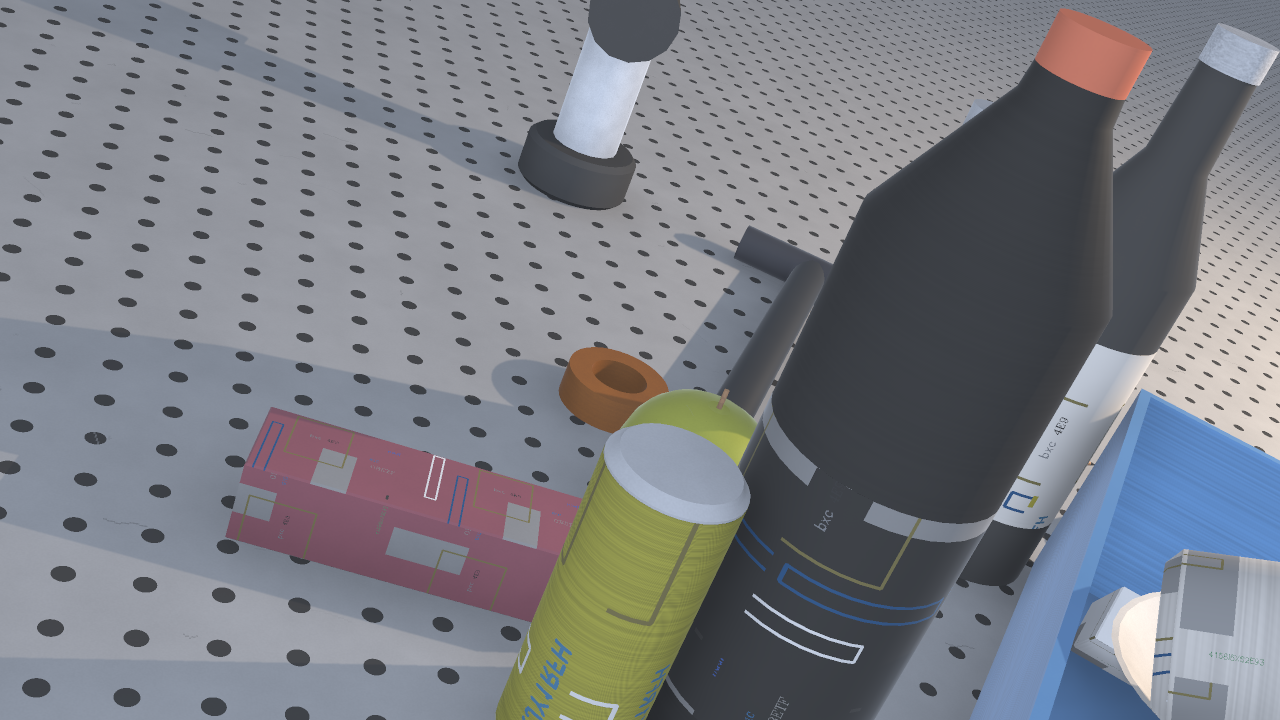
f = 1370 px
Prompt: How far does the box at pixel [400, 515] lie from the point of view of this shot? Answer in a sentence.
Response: The box at pixel [400, 515] has a depth from the camera of 550 mm.

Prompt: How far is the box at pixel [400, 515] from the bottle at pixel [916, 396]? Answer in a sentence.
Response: The vector from the box at pixel [400, 515] to the bottle at pixel [916, 396] has a length of 226 mm.

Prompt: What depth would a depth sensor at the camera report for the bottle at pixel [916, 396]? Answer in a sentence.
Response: The estimated depth of the bottle at pixel [916, 396] from the camera is 427 mm.

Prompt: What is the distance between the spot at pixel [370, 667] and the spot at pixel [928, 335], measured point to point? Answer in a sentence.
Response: The estimated distance from the spot at pixel [928, 335] to the spot at pixel [370, 667] is 250 mm.

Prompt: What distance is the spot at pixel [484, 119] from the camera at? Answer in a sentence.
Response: The range from the camera to the spot at pixel [484, 119] is 1066 mm.

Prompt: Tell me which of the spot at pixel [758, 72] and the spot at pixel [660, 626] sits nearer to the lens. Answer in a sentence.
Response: For the spot at pixel [758, 72] versus the spot at pixel [660, 626], closer to the camera is the spot at pixel [660, 626].

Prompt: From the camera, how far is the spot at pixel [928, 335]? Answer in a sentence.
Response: The camera is separated from the spot at pixel [928, 335] by 419 mm.

